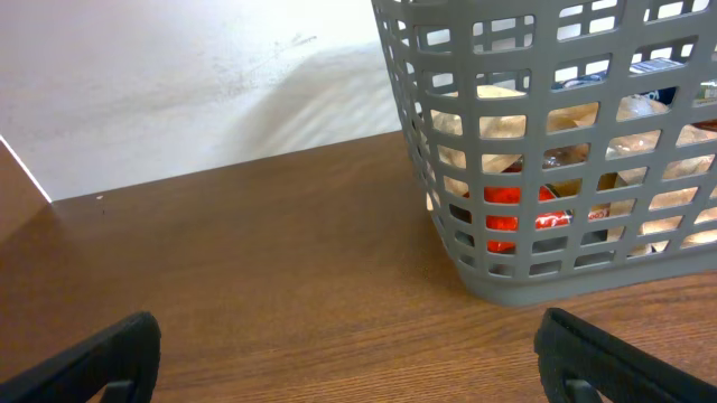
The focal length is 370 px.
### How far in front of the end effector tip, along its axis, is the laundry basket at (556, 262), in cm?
Looks like 15.4 cm.

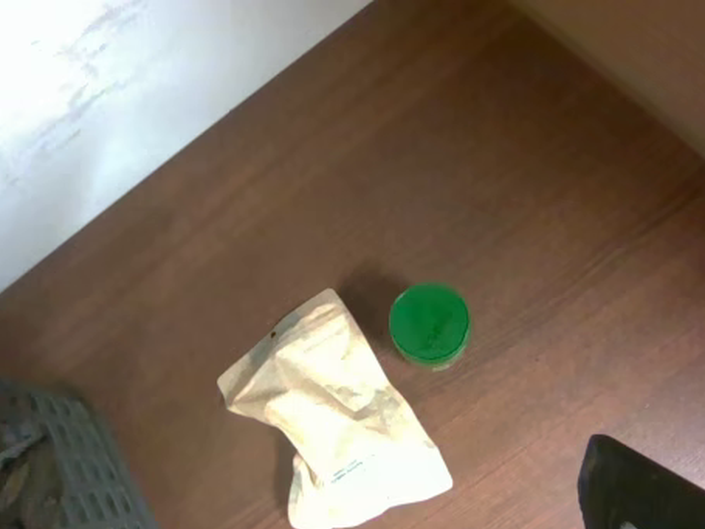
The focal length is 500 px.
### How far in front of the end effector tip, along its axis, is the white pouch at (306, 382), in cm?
Looks like 31.6 cm.

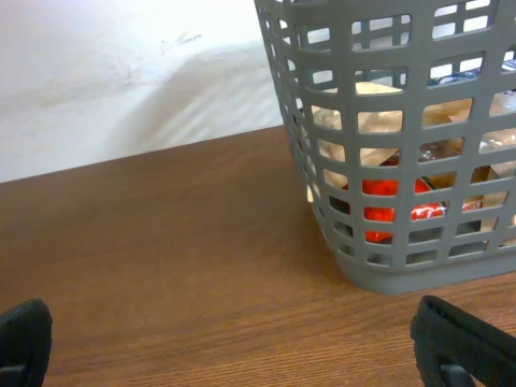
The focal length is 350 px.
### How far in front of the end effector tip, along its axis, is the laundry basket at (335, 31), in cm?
Looks like 11.2 cm.

